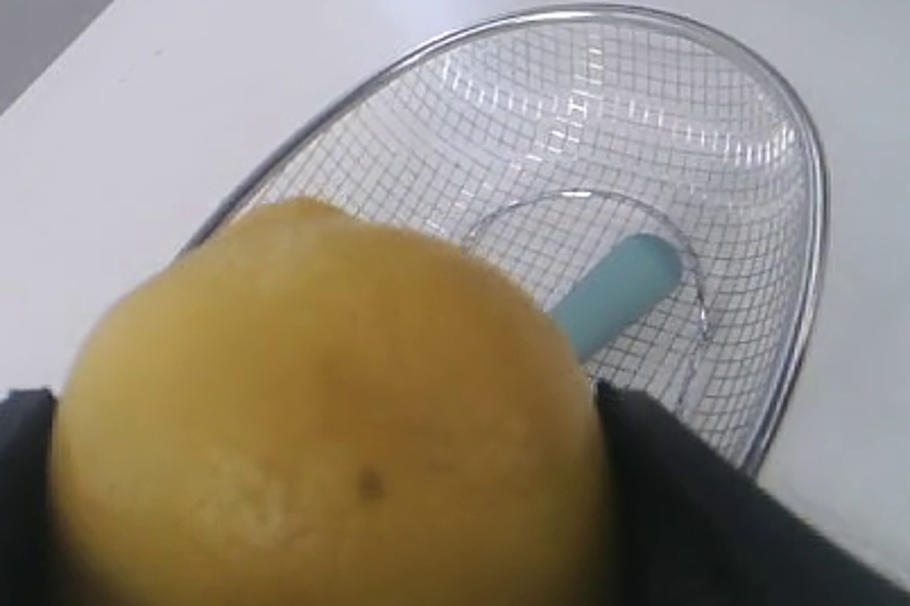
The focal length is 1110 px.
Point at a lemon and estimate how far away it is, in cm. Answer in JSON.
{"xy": [333, 503], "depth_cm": 8.9}
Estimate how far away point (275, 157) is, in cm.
44.8
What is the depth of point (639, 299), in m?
0.38
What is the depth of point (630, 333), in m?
0.38
